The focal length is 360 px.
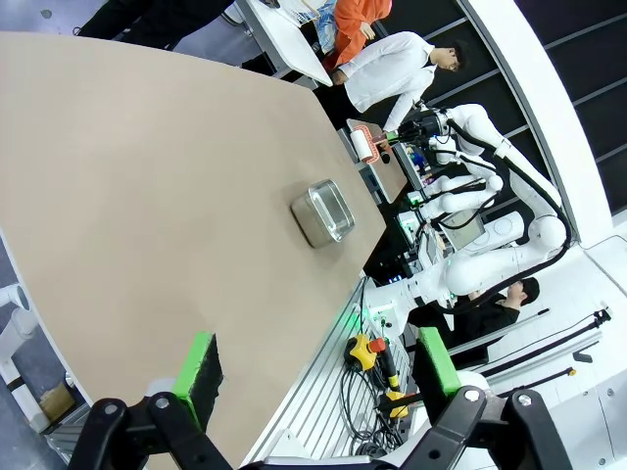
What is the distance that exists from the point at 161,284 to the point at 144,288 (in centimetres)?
2.4

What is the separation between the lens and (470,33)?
3.771 m

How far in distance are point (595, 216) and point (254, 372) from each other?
539.8cm

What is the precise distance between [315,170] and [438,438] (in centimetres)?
87.5

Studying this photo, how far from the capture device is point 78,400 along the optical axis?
0.851 m

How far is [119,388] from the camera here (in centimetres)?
27.4

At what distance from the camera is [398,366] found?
1232 millimetres

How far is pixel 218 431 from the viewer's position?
1.130 feet

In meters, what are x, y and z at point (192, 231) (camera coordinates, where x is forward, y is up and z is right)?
(0.450, 0.012, -0.157)

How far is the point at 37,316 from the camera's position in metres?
0.236

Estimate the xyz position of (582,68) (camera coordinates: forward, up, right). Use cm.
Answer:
(330.1, 226.3, 355.1)

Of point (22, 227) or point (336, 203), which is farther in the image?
point (336, 203)

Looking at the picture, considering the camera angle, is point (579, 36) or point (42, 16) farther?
point (579, 36)

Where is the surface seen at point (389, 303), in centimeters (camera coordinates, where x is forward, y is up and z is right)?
(115.8, -20.9, 25.9)

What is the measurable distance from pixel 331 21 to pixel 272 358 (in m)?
1.879

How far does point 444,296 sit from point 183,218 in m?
0.948

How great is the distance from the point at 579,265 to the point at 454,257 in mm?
4088

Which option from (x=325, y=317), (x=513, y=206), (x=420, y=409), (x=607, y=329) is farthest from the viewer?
(x=513, y=206)

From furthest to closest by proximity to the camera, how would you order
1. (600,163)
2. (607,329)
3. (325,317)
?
1. (600,163)
2. (607,329)
3. (325,317)

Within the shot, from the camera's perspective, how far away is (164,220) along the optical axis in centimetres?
41.2

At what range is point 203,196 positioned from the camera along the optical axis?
496mm

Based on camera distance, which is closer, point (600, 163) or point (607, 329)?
point (607, 329)

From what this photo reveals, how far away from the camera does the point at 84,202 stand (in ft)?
1.051
